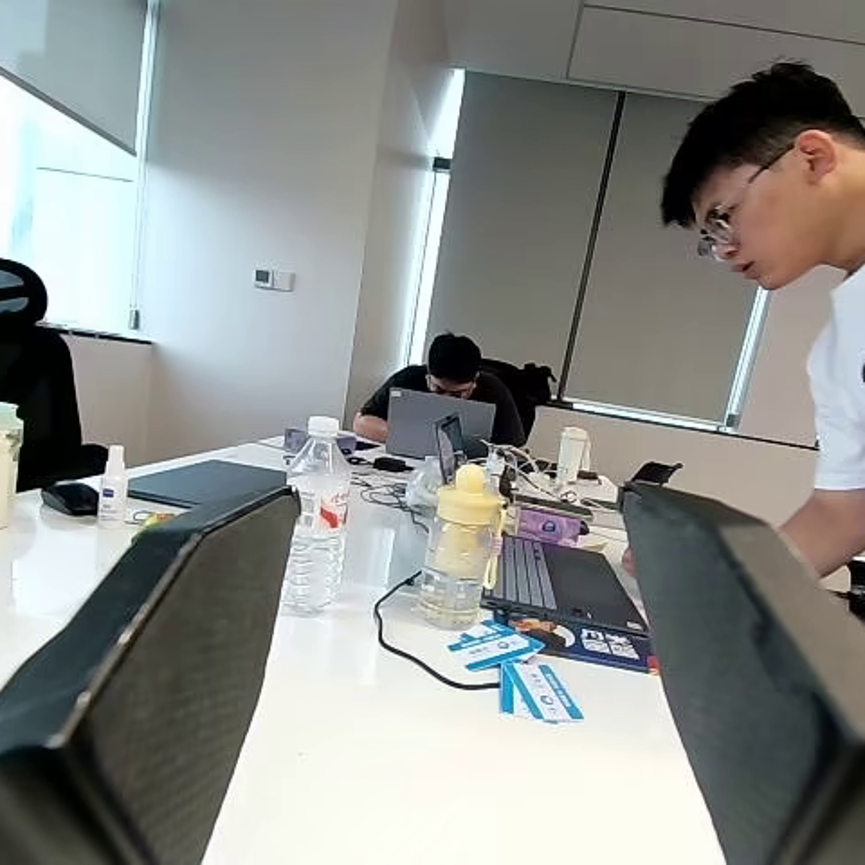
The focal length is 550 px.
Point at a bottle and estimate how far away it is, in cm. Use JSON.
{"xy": [318, 473], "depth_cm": 57.3}
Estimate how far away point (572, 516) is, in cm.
114.5
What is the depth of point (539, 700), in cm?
53.0
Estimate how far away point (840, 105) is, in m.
0.68
